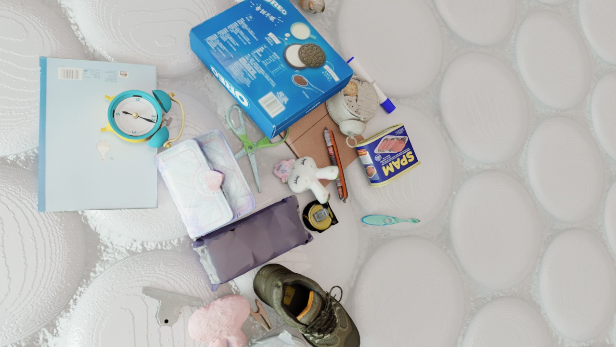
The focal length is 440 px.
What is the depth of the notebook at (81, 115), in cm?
73.4
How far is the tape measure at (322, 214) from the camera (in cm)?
84.5
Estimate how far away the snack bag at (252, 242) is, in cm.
78.3
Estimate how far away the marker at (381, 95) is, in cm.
93.2
